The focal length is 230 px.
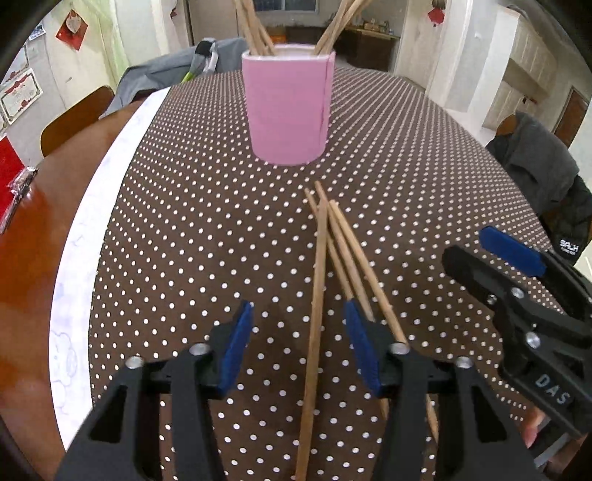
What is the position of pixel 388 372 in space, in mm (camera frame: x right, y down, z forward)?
(32, 45, 68)

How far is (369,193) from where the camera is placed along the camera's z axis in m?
0.194

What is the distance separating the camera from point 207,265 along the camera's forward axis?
0.155 meters

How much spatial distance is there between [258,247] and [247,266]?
16mm

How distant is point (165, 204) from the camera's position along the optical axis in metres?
0.183

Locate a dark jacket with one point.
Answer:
[535, 174]

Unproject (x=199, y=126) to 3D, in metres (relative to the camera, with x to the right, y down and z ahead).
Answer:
(-0.134, -0.165, 0.257)

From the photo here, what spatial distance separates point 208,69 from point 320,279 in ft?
1.986

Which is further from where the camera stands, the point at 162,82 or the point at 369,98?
the point at 162,82

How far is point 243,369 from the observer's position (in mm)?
120

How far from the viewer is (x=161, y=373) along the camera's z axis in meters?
0.064

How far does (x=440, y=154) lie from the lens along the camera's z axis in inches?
9.56

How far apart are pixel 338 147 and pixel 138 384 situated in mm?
256

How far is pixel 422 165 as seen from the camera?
0.225 meters

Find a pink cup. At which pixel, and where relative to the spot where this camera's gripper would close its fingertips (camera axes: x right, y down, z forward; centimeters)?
(289, 107), offset (-0.6, -14.4, 2.3)

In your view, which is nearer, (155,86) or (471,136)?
(471,136)

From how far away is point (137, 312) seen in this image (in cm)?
13.4

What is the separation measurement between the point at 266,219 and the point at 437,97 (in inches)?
125.48

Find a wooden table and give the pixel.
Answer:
(26, 266)

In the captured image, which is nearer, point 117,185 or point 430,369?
point 430,369
